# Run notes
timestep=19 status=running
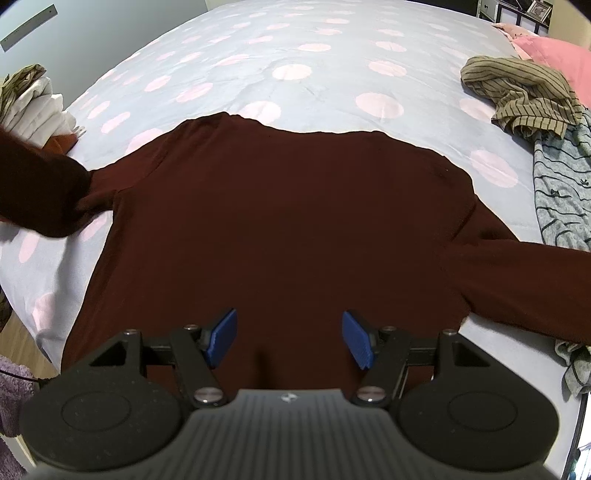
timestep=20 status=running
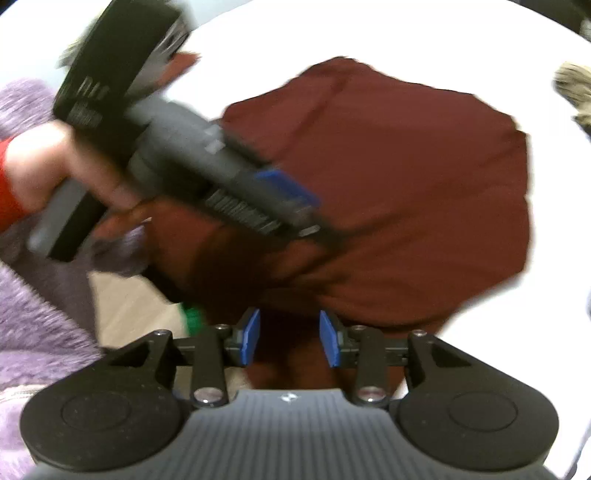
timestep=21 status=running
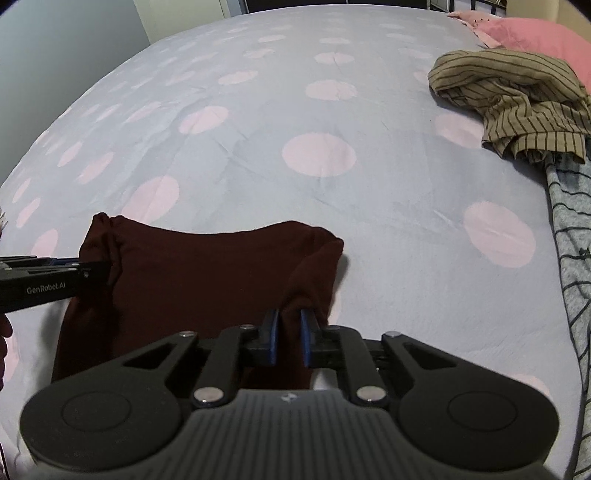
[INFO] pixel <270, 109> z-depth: 32.2 centimeters
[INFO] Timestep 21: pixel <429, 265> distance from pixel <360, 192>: 8.4 centimeters
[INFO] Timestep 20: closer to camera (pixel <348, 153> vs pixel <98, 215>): pixel <98, 215>
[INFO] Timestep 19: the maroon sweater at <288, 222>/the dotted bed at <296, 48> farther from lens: the dotted bed
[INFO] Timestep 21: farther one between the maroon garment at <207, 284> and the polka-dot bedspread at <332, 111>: the polka-dot bedspread
